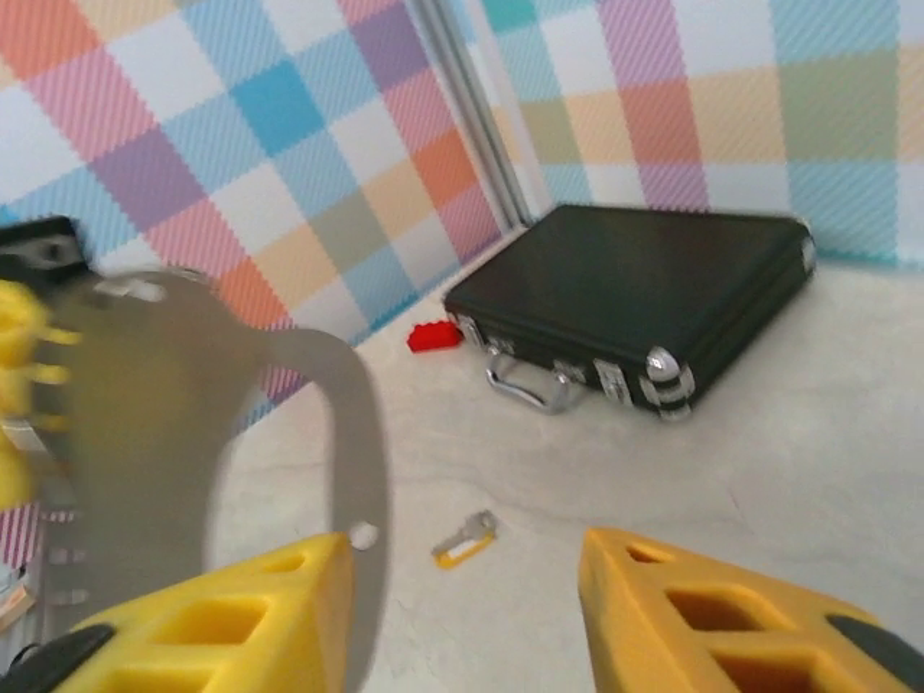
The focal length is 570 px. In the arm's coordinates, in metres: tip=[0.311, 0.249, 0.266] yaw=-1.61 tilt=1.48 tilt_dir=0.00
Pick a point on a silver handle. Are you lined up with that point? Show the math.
Silver handle: at (556, 403)
Going straight down, the gripper lands: below the picture
Gap right in the picture ≈ -0.007 m
Gap up in the picture ≈ 0.332 m
Picture right, in the arm's axes = (cos(yaw), sin(yaw)) = (cos(-1.61), sin(-1.61)) = (-0.039, -0.999)
Picture up, in the arm's axes = (-sin(yaw), cos(yaw)) = (0.999, -0.039)
Move = gap right * picture right + gap up * picture up = -0.007 * (-0.039, -0.999) + 0.332 * (0.999, -0.039) = (0.332, -0.006) m
New position = tip + move = (0.311, 0.249) + (0.332, -0.006) = (0.643, 0.243) m
Distance to move = sqrt(0.332^2 + (-0.006)^2) = 0.332 m
Lined up (within 0.02 m)? 0.332 >= 0.02, so no
